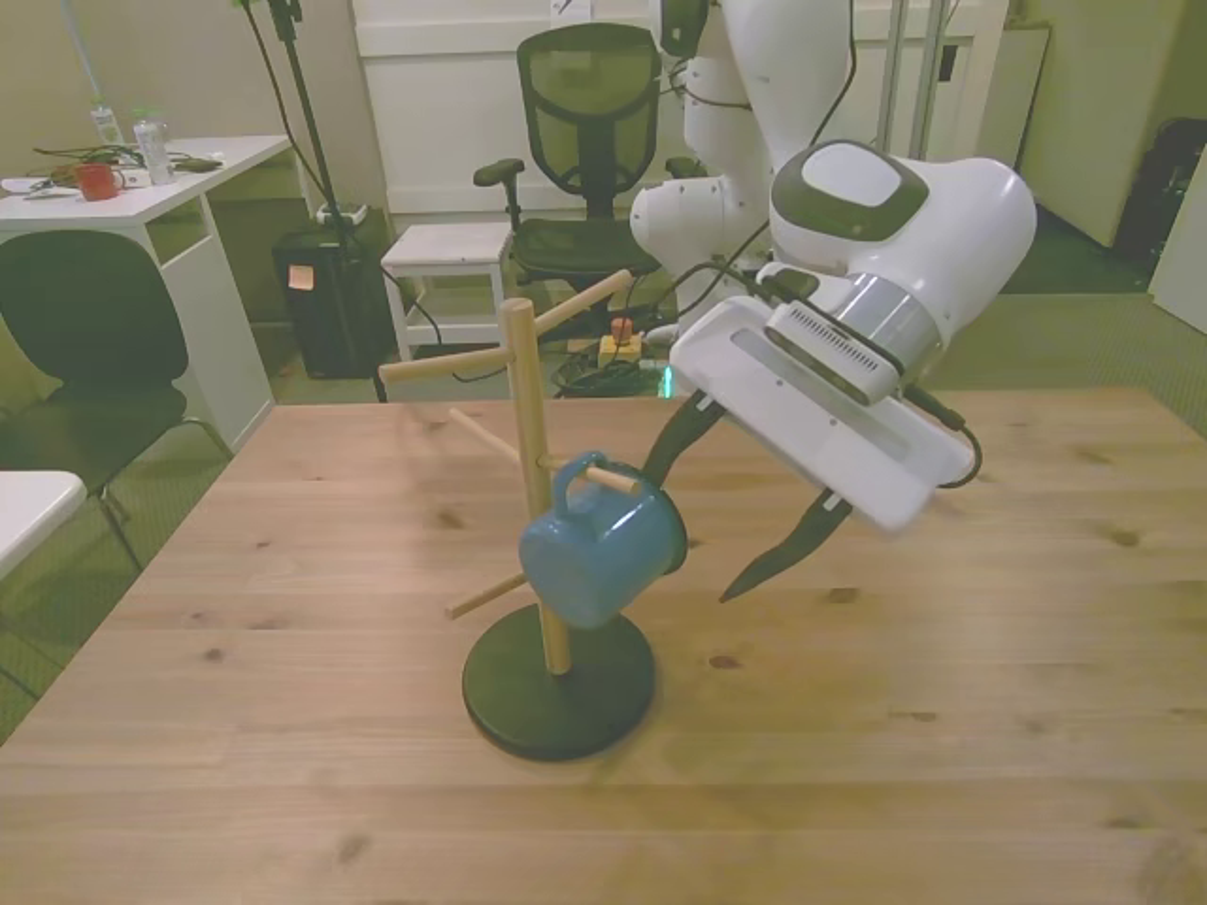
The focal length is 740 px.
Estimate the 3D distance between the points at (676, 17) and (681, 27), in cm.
1.1
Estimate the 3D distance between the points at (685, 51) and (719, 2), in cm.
6.8
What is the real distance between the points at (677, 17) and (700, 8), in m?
0.030
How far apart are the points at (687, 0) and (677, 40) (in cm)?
4.3
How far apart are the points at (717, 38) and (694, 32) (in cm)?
2.7
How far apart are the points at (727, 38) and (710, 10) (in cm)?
3.6
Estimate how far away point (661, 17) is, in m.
0.789
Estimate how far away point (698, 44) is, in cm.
79.4
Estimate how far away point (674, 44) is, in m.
0.800
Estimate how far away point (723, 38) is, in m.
0.786
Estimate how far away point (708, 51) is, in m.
0.809
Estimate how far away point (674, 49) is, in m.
0.811
